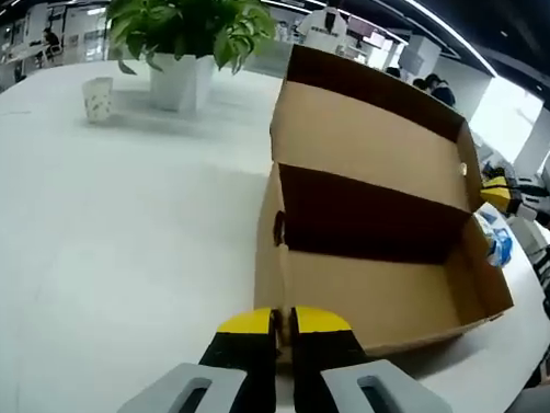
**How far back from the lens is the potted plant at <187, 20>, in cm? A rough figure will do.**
27 cm

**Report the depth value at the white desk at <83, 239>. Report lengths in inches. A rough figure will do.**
7 in

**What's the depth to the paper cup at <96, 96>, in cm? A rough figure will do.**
30 cm

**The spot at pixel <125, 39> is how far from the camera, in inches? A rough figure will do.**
11 in

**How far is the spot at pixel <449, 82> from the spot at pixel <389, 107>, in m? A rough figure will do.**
6.96 m

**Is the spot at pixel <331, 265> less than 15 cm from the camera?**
No

